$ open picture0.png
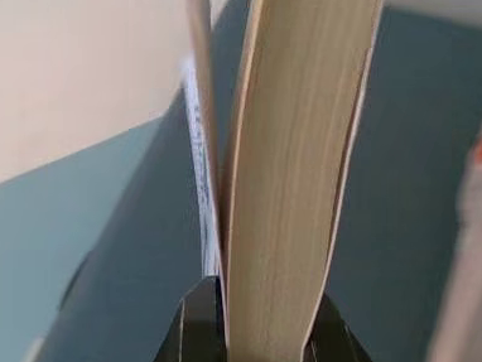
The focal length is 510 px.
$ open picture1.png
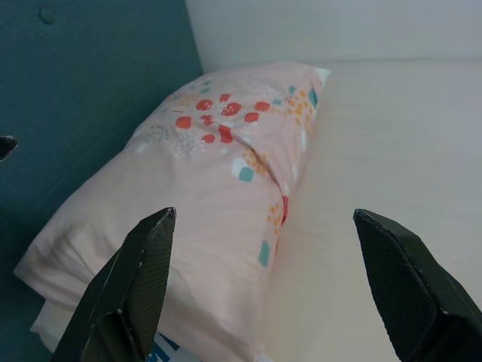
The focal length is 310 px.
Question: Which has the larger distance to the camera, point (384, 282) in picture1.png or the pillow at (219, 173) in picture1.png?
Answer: Looks like the pillow at (219, 173) in picture1.png.

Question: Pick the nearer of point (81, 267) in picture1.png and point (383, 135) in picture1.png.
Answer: Point (81, 267) in picture1.png is in front.

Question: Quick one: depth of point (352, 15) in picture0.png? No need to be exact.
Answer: Point (352, 15) in picture0.png sits about 8 cm away.

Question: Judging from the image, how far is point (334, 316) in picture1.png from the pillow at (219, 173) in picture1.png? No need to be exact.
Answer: Around 25 cm.

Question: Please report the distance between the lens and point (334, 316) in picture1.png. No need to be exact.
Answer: 39 cm, roughly.

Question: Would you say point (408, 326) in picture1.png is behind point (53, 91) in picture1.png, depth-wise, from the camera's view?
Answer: no

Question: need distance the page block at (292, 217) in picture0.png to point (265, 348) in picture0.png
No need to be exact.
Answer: Looks like 2 cm.

